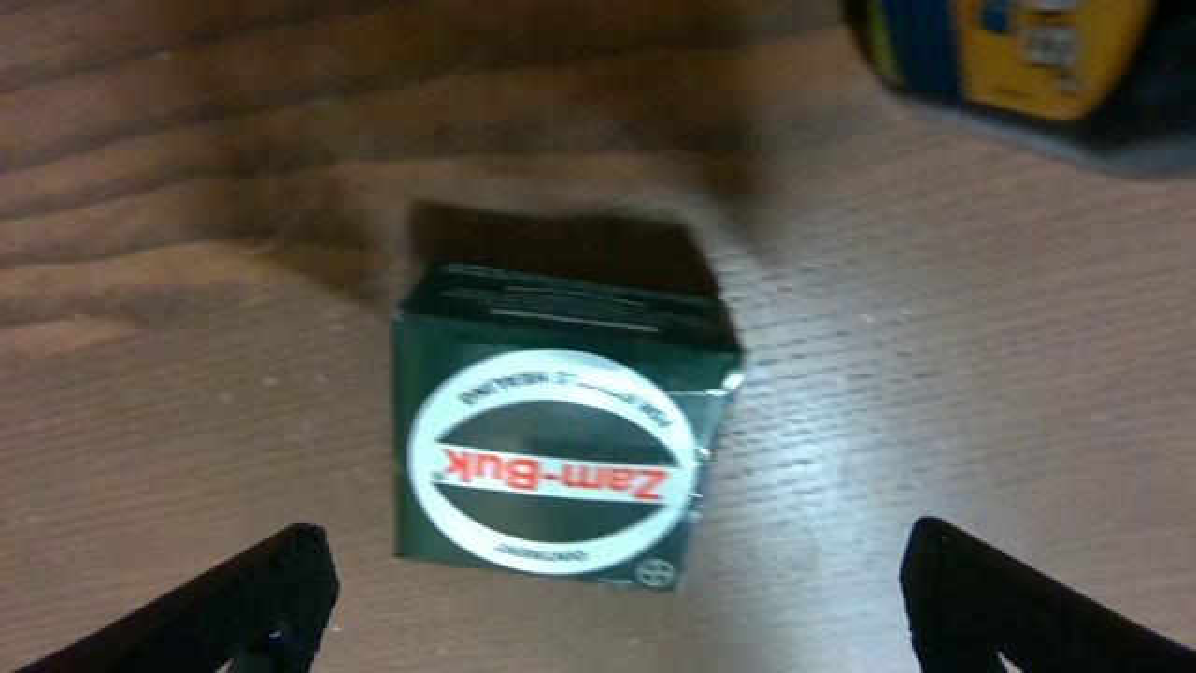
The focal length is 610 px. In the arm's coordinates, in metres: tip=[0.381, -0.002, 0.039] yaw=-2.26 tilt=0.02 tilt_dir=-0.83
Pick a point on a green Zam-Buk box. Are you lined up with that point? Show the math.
Green Zam-Buk box: at (567, 376)
Going straight down, the gripper lands at: (598, 466)
Offset right in the image ≈ -0.006 m
Offset up in the image ≈ 0.020 m
Image right, in the arm's axes = (cos(yaw), sin(yaw)) = (cos(-2.26), sin(-2.26)) = (-0.636, -0.772)
Image up, in the arm's axes = (-sin(yaw), cos(yaw)) = (0.772, -0.636)
Move = offset right × image right + offset up × image up = -0.006 × (-0.636, -0.772) + 0.020 × (0.772, -0.636) = (0.019, -0.008) m
Goal = tip + move = (0.381, -0.002) + (0.019, -0.008) = (0.400, -0.010) m
Length of the move = √(0.019² + (-0.008)²) = 0.021 m
Lined up (within 0.02 m)? 0.021 ≥ 0.02, so no
